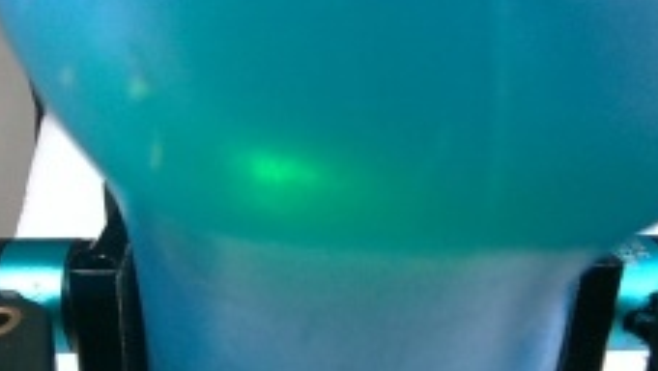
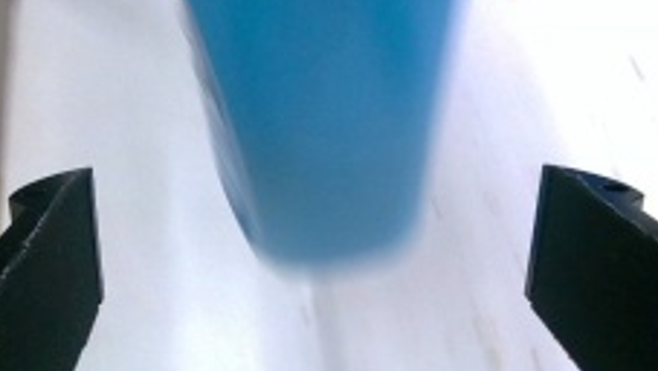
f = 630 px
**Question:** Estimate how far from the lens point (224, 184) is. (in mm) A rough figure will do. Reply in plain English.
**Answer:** About 263mm from the camera.

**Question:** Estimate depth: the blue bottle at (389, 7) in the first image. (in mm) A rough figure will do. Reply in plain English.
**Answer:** About 44mm.

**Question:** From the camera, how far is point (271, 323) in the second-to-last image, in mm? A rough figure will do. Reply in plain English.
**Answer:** Maybe 60mm.

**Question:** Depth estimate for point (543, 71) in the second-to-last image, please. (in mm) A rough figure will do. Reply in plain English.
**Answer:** 47mm from the camera.

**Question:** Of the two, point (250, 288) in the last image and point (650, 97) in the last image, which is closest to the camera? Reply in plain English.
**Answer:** It's point (250, 288) in the last image.

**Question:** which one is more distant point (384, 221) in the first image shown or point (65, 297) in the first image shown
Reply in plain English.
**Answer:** I'd go with point (65, 297) in the first image shown.

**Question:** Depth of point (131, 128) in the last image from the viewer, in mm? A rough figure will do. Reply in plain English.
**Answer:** The camera is 275mm from point (131, 128) in the last image.

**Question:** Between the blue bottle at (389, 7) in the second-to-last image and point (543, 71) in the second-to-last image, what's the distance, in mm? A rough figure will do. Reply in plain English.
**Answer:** Somewhere around 12mm.

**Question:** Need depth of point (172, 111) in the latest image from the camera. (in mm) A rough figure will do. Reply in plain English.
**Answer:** 280mm.

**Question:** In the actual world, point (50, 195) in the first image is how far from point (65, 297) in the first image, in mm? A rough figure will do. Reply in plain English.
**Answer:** Close to 241mm.

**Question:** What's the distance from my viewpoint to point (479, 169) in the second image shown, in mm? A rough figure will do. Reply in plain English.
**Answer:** About 271mm from the camera.

